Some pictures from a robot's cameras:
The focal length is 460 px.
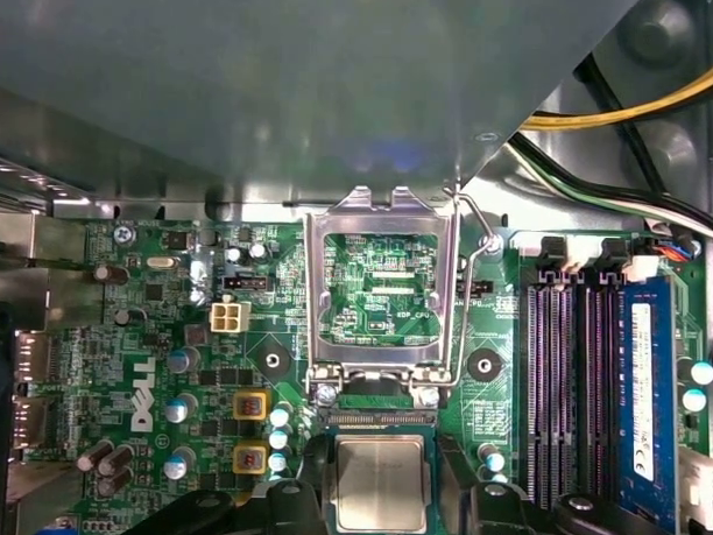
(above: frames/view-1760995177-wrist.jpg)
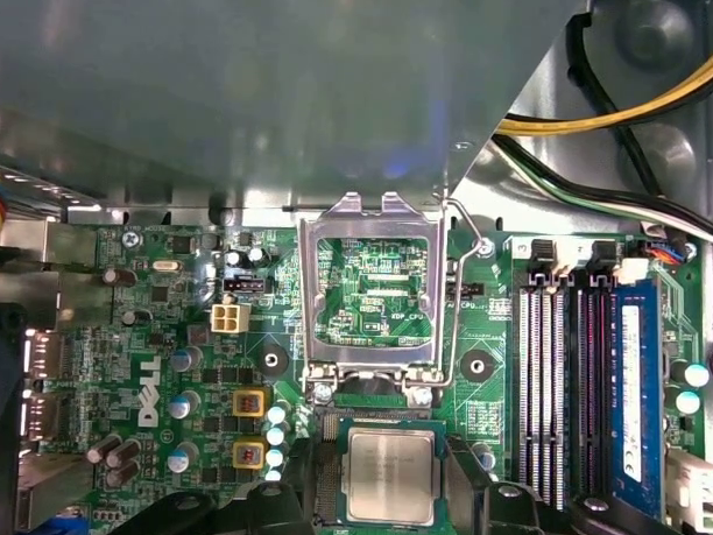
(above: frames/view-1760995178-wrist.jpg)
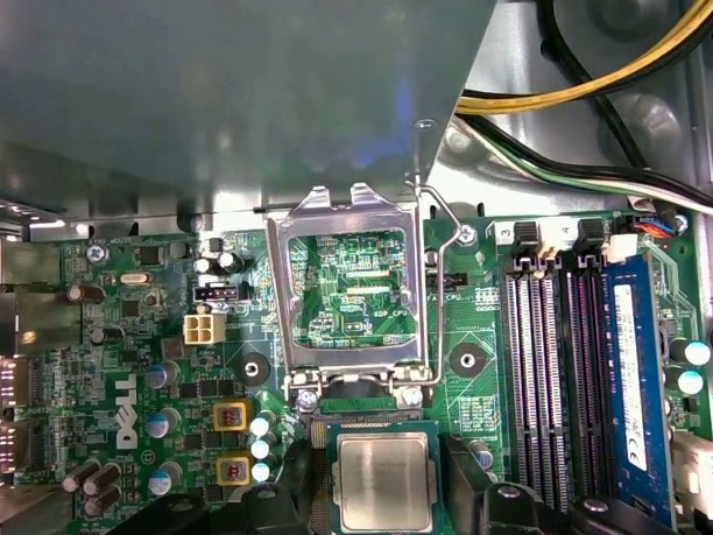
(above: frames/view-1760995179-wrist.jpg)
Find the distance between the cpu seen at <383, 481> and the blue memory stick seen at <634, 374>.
8.3 cm
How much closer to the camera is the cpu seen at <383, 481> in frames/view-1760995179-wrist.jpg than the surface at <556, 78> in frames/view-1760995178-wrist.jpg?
3.4 cm
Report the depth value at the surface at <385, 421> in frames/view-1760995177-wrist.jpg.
15.5 cm
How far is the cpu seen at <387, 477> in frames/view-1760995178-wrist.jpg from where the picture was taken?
15.7 cm
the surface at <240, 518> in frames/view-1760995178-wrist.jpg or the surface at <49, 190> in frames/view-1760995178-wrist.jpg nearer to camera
the surface at <240, 518> in frames/view-1760995178-wrist.jpg
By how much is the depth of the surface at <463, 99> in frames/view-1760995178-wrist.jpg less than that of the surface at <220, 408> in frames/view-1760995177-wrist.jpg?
8.1 cm
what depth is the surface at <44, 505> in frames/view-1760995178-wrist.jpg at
14.2 cm
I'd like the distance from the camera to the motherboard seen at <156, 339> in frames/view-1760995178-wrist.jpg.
17.1 cm
